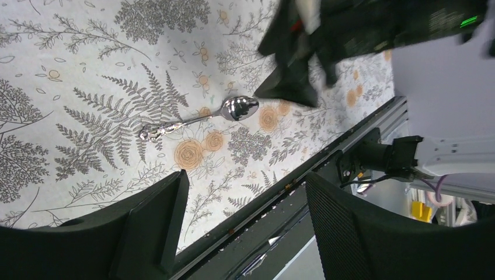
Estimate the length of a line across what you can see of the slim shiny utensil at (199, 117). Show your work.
Actual span ≈ 16.3 cm
Edge pixels: (140, 132), (259, 103)
Span in pixels = √((259 - 140)² + (132 - 103)²) = 122 px
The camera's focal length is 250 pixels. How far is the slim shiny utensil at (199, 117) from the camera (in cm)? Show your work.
Depth = focal length × actual span / span in pixels = 250 × 16.3 / 122 = 33.4 cm
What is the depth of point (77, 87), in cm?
24.1
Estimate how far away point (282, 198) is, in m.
0.441
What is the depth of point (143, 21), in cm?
27.5
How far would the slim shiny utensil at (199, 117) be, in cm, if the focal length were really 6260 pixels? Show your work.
Depth = focal length × actual span / span in pixels = 6260 × 16.3 / 122 = 836.4 cm
